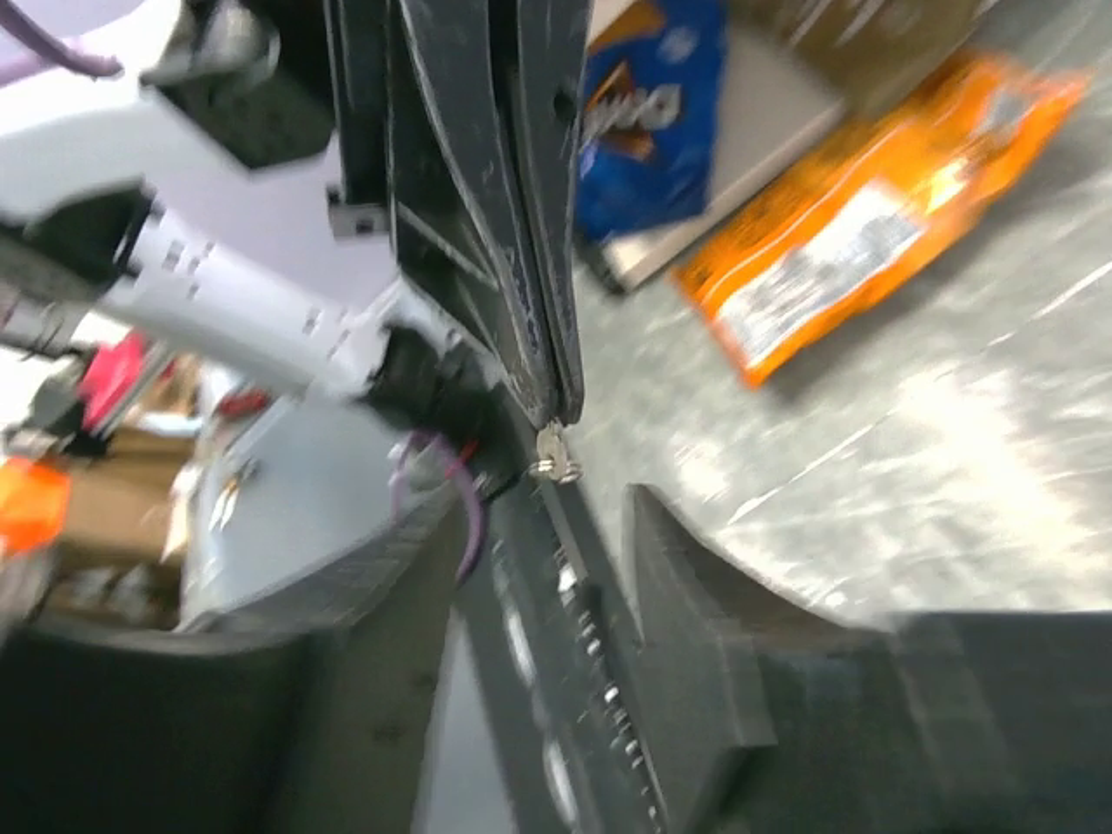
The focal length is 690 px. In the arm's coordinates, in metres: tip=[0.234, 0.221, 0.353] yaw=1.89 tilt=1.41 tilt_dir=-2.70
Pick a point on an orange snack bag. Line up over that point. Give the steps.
Orange snack bag: at (881, 198)
Where the gripper would land: (915, 672)
Error right in the picture ≈ 0.054 m (as if seen from straight overhead; perspective puts the point's pixel left of the landing spot)
Error up in the picture ≈ 0.298 m
Picture right, in the arm's axes = (cos(yaw), sin(yaw)) = (cos(1.89), sin(1.89)) = (-0.314, 0.949)
Picture up, in the arm's axes = (-sin(yaw), cos(yaw)) = (-0.949, -0.314)
Move = error right × picture right + error up × picture up = 0.054 × (-0.314, 0.949) + 0.298 × (-0.949, -0.314) = (-0.300, -0.042) m
Goal = tip + move = (0.234, 0.221) + (-0.300, -0.042) = (-0.066, 0.179) m
Length of the move = √((-0.300)² + (-0.042)²) = 0.303 m
Lined up already (within 0.02 m)? 0.303 ≥ 0.02, so no
